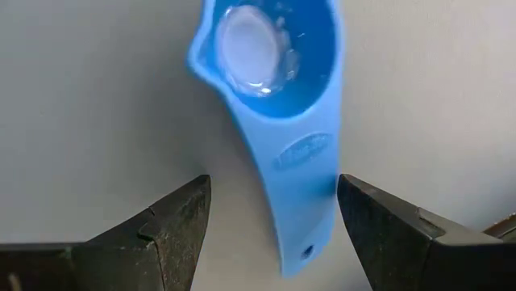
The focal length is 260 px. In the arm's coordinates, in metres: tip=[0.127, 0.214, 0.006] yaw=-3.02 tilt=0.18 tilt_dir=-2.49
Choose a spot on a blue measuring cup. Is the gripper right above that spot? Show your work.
Blue measuring cup: at (277, 89)
Going straight down, the gripper lands at: (283, 192)
Offset right in the image ≈ -0.002 m
Offset up in the image ≈ 0.041 m
Image right, in the arm's axes = (cos(yaw), sin(yaw)) = (cos(-3.02), sin(-3.02)) = (-0.993, -0.121)
Image up, in the arm's axes = (-sin(yaw), cos(yaw)) = (0.121, -0.993)
Move = offset right * image right + offset up * image up = -0.002 * (-0.993, -0.121) + 0.041 * (0.121, -0.993) = (0.007, -0.040) m
New position = tip + move = (0.127, 0.214) + (0.007, -0.040) = (0.134, 0.174) m
Distance to move = sqrt(0.007^2 + (-0.040)^2) = 0.041 m
Lined up (within 0.02 m)? 0.041 >= 0.02, so no
